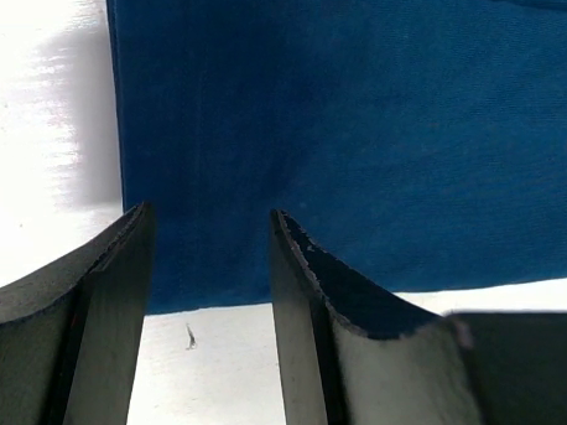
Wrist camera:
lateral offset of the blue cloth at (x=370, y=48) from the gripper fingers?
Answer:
5.0 centimetres right
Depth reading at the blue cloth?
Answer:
15.4 centimetres
